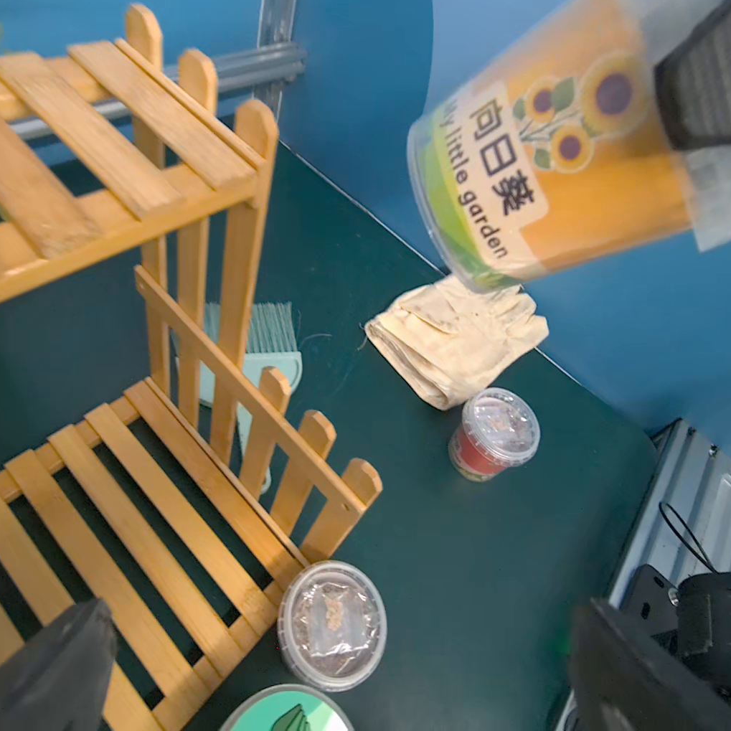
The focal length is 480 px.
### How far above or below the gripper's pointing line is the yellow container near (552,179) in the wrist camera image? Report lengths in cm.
Up by 6.8 centimetres.

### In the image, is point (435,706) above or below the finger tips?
Below.

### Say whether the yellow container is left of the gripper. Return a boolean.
False

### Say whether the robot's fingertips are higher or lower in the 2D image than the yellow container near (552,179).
Lower.

